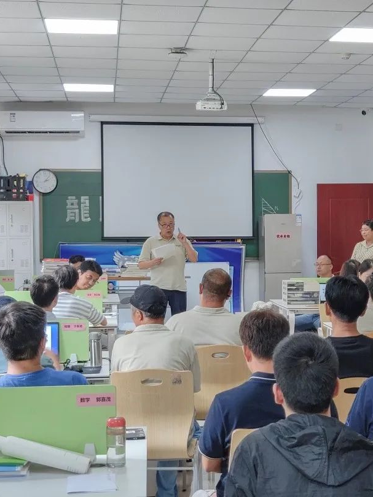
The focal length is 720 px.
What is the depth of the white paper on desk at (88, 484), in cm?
224.2
